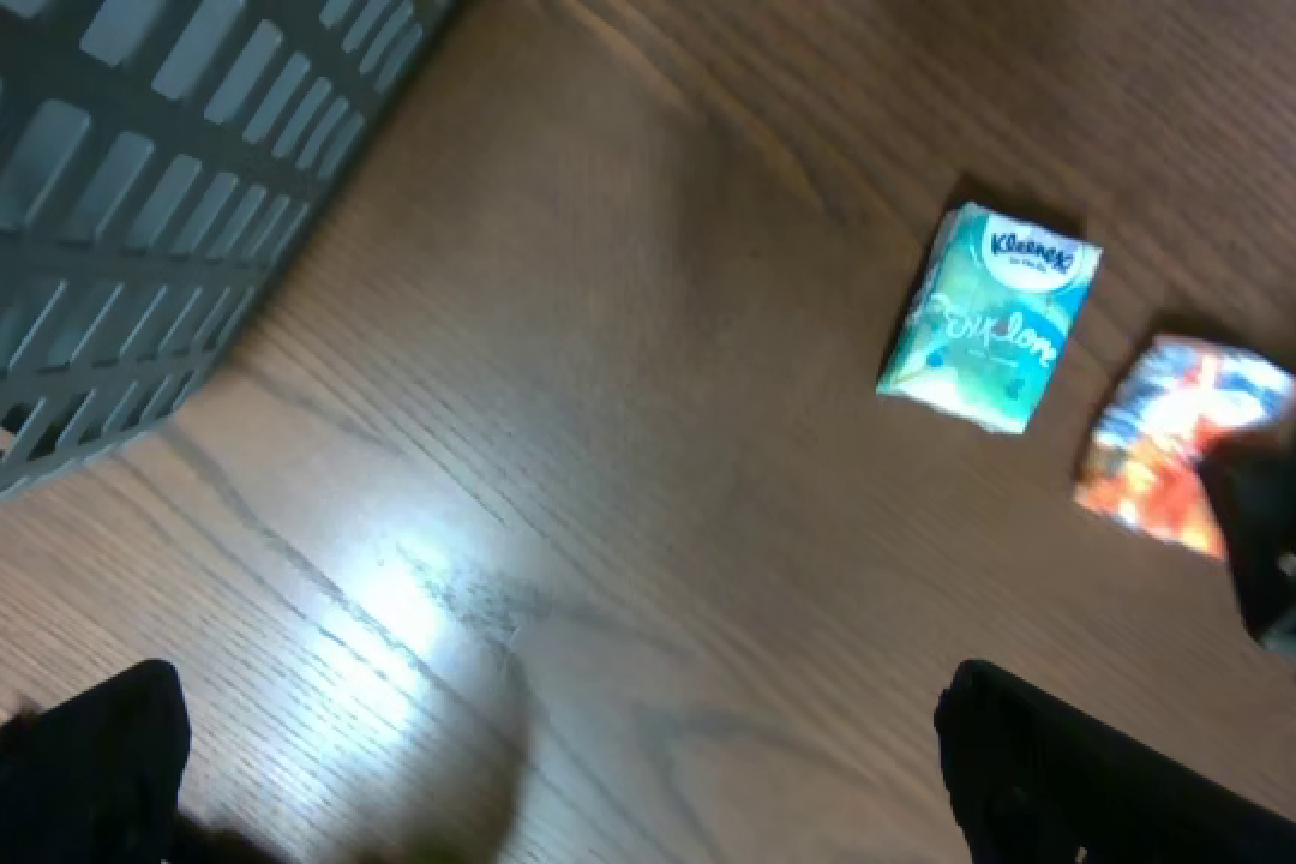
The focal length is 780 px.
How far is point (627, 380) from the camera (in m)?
0.32
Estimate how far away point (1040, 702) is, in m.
0.08
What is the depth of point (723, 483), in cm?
32.5
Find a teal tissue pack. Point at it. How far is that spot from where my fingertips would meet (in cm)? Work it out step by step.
Where the fingertips would meet: at (548, 710), depth ≈ 9.5 cm
Teal tissue pack: at (1011, 272), depth ≈ 28.0 cm
Forward = object depth − fingertip depth = 28.0 − 9.5 = 18.5 cm
Right of the fingertips ≈ 16.6 cm
Down from the fingertips ≈ -9.2 cm
Straight-line distance = √(forward² + right² + down²) = √(18.5² + 16.6² + (-9.2)²) = 26.5 cm
